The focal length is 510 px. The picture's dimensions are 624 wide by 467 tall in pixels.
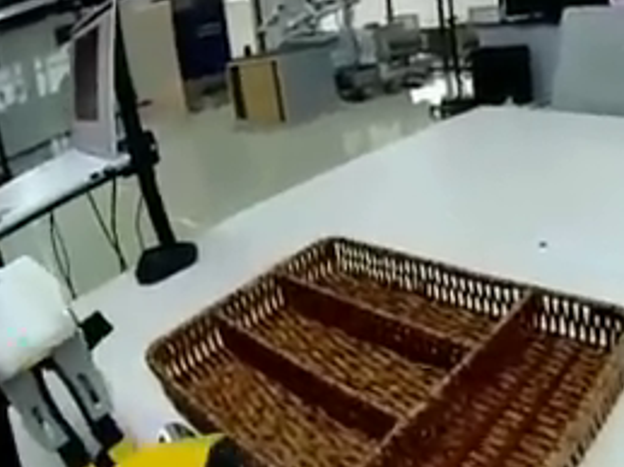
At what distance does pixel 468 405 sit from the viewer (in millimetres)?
343

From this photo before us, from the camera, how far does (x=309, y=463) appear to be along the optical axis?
34.5 centimetres

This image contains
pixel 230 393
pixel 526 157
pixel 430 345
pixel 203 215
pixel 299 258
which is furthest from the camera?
pixel 203 215

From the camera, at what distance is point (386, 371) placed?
16.27 inches

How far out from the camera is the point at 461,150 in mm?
919

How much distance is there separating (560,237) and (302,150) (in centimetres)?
387.2

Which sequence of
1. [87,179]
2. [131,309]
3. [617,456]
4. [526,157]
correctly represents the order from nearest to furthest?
1. [617,456]
2. [131,309]
3. [87,179]
4. [526,157]

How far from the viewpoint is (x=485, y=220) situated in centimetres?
63.2

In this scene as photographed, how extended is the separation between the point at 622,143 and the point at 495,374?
2.124 feet

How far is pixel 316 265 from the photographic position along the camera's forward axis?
0.57 meters

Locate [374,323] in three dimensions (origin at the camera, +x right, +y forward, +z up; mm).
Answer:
(53, 440, -78)

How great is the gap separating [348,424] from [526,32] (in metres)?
4.63

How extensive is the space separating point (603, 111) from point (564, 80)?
12.5cm

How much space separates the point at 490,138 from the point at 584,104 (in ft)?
0.98

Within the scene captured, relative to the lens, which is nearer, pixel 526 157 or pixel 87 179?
pixel 87 179

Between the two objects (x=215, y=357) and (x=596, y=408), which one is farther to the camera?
(x=215, y=357)

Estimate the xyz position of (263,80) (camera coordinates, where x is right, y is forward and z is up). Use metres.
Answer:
(-0.583, 5.309, 1.596)

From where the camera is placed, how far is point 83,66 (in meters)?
0.85

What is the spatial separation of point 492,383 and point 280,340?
0.22 meters

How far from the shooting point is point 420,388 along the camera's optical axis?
38.3 cm

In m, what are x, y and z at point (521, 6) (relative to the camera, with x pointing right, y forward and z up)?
(1.982, 4.496, 2.354)

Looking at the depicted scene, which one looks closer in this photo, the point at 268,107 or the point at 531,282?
the point at 531,282

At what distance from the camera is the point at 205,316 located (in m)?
0.49
